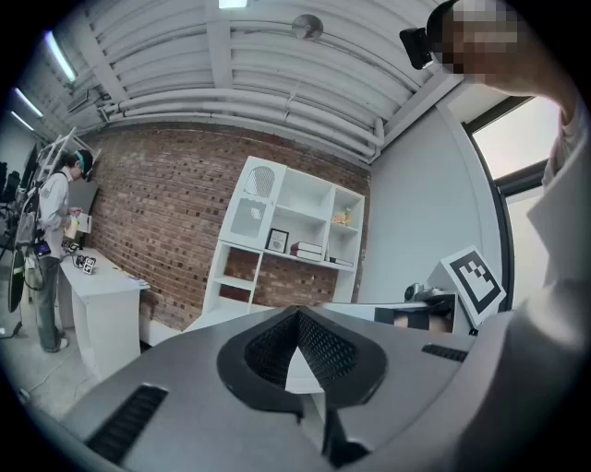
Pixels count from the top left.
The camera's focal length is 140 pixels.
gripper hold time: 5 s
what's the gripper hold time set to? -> 5 s
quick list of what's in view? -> A gripper, a white shelving unit with a few items on it, a brick wall, a white desk, a black-and-white marker, ceiling pipes, lights, a window and two people.
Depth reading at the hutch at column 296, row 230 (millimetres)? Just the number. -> 1194
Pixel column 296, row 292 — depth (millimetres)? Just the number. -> 1192
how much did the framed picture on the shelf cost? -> Can't tell the price of the framed picture from a photo.
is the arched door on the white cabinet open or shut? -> looks shut
